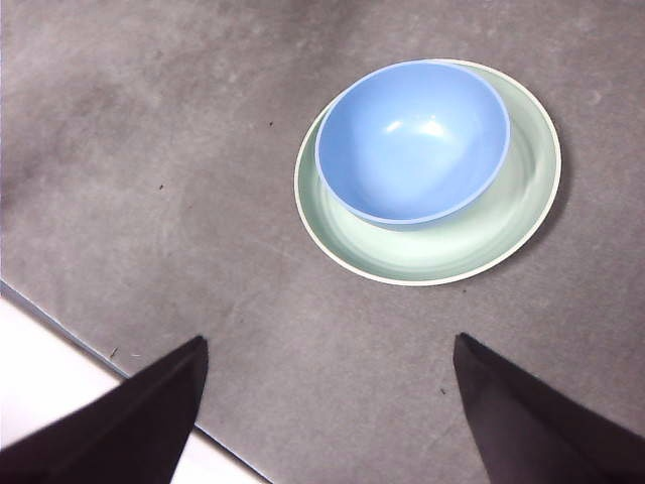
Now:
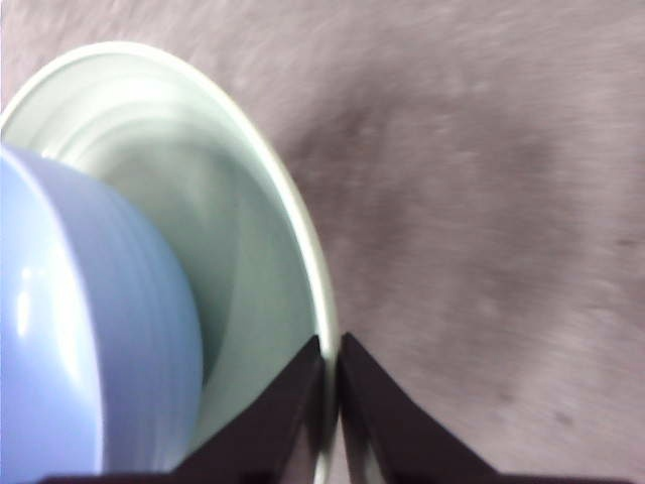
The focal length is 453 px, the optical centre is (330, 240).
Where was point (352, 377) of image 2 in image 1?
on the gripper
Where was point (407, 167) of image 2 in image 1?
hidden
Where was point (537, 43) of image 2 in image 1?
[521, 17]
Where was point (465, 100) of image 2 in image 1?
[473, 35]
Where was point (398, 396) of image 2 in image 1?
on the gripper
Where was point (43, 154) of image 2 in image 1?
out of view
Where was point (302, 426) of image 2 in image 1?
on the gripper
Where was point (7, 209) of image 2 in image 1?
out of view
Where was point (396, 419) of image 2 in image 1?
on the gripper
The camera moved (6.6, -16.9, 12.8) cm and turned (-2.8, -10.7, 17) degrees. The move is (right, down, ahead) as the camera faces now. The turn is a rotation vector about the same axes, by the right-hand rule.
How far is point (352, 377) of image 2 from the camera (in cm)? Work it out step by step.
Match in image 1: it moves with the camera, so can't triangulate
Estimated depth: about 9.7 cm
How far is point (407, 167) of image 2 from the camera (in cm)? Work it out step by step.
Match in image 1: hidden, so can't triangulate
Estimated depth: about 26.0 cm
